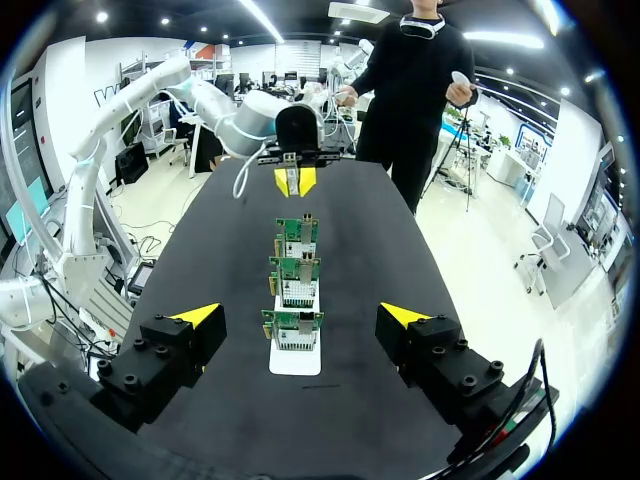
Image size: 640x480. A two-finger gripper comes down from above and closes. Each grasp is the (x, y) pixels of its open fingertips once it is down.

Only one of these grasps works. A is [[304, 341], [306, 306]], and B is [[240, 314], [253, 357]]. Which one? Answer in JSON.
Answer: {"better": "A", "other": "misses"}

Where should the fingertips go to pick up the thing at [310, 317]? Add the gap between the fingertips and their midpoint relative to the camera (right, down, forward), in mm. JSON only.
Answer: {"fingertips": [[270, 338], [306, 304]], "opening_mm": 60, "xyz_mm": [-23, 101, 231]}

